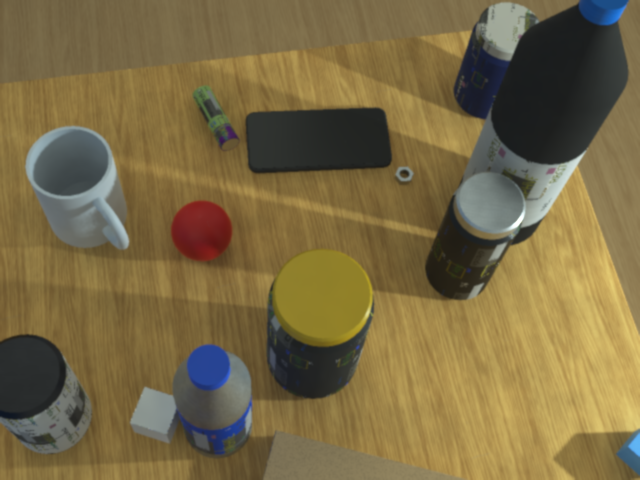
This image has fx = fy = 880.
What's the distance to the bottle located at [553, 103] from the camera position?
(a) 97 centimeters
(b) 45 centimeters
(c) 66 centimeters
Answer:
c
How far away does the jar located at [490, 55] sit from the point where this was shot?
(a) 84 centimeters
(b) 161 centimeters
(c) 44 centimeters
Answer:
a
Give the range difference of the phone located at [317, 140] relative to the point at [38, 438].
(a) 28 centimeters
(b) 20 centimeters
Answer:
b
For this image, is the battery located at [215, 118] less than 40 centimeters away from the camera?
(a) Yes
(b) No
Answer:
b
